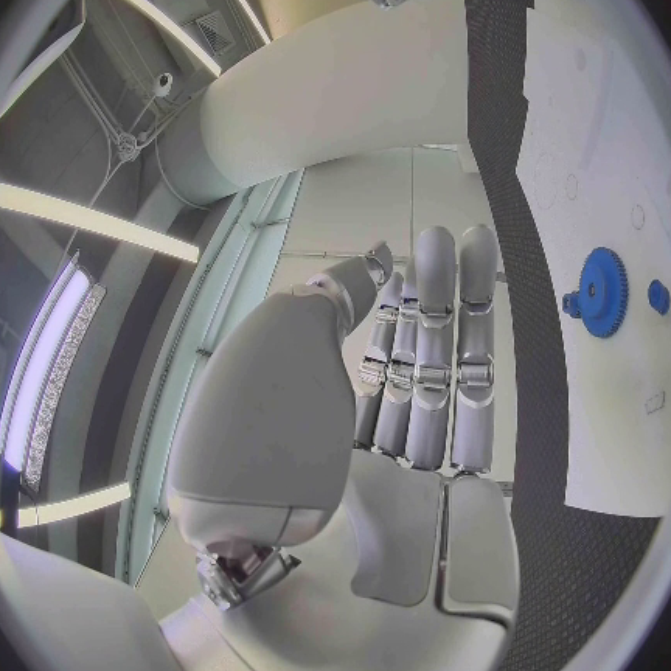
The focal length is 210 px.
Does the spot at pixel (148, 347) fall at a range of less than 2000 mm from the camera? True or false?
true

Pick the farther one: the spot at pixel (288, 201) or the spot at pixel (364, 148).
the spot at pixel (288, 201)

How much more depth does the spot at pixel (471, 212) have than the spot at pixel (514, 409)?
~340 mm

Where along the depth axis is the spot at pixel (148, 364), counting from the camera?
~1167 mm

